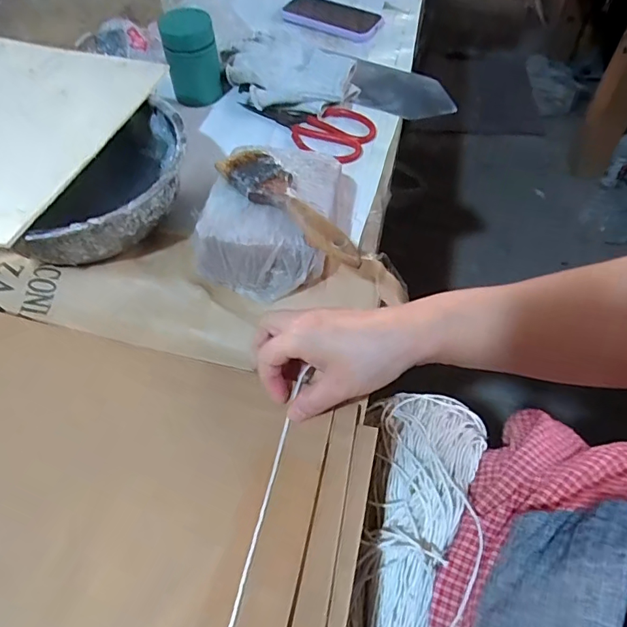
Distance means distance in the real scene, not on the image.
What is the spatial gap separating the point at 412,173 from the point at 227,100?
3.422 ft

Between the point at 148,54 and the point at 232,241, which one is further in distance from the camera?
the point at 148,54

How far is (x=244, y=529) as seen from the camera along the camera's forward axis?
0.315 metres

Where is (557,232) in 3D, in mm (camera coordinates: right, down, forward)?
(746, -249, 1434)

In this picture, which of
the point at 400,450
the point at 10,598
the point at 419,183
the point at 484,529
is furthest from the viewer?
the point at 419,183

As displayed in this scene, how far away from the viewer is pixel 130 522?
12.75 inches

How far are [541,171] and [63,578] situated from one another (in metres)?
1.705

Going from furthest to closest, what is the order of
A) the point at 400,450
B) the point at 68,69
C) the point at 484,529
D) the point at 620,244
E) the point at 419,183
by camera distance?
the point at 419,183 → the point at 620,244 → the point at 68,69 → the point at 400,450 → the point at 484,529

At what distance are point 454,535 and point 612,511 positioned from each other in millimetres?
120

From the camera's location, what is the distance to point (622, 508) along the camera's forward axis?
289mm

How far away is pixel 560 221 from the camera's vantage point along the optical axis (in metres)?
1.454

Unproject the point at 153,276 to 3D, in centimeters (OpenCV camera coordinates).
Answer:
(-15.2, -3.5, 44.6)

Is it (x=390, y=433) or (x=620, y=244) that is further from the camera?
(x=620, y=244)

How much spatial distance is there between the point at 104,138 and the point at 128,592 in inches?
15.10

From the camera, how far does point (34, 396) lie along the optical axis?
0.378 m

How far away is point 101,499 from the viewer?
33.3 centimetres

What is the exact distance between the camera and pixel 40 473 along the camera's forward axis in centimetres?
34.5

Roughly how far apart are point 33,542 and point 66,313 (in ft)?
0.638

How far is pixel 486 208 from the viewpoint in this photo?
1.508 metres

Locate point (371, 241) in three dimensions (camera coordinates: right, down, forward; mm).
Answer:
(59, -73, 475)

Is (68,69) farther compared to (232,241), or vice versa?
(68,69)

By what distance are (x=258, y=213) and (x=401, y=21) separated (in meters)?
0.548

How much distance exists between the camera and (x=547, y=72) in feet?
6.108
